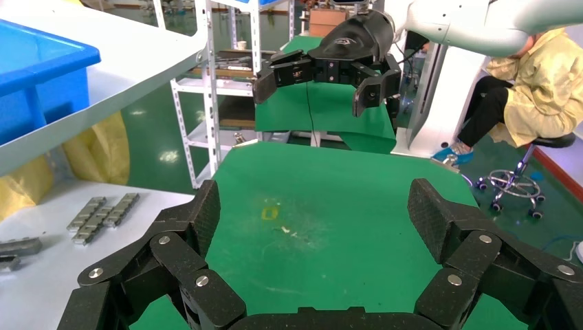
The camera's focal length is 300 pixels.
### Is the seated person at pixel (519,89) nearer the camera than the surface at (133,74), or is it the reverse?
The seated person at pixel (519,89) and the surface at (133,74) differ in depth, and the closer of them is the surface at (133,74).

### Please determine whether the surface at (150,208) is closer to the camera than the surface at (242,286).
nope

### How much distance separates the camera from the surface at (193,208)?
The camera sees the surface at (193,208) at a depth of 5.0 inches.

### What distance is the surface at (149,147) from the camera at?
From the lens, the surface at (149,147) is about 86.2 inches away.

### what's the real distance the surface at (293,260) to the seated person at pixel (519,89)
The direct distance between the surface at (293,260) and the seated person at pixel (519,89) works out to 66.1 inches.

